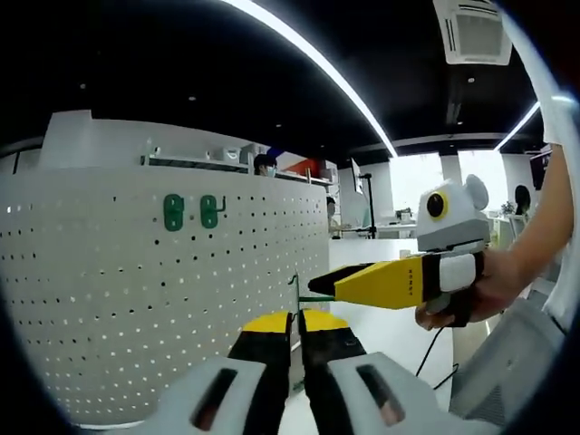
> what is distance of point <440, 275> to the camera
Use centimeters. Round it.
8 centimeters
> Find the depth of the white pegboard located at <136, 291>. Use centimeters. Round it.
15 centimeters
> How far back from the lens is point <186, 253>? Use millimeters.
213 millimeters
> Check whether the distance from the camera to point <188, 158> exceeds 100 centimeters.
yes
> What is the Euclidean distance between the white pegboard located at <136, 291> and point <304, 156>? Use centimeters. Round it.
488 centimeters
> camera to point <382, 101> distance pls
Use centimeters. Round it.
264 centimeters
